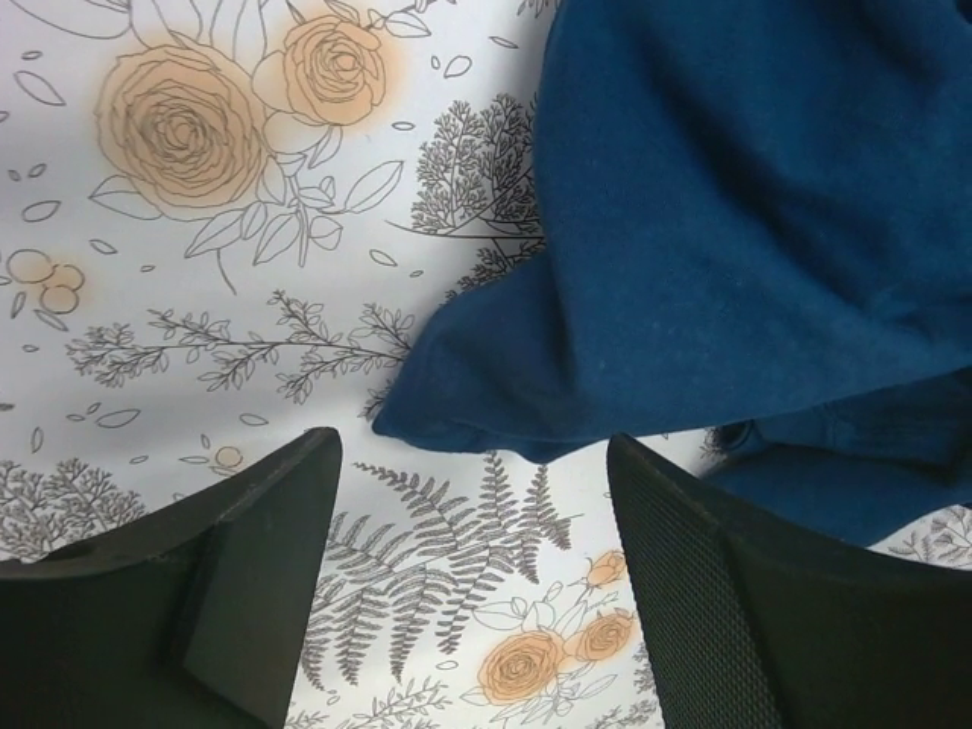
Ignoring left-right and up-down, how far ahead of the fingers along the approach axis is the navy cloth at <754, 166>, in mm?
About 60 mm.
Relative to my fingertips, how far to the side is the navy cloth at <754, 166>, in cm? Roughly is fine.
7 cm right.
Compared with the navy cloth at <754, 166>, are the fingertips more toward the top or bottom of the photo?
Bottom.
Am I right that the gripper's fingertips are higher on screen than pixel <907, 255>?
No.
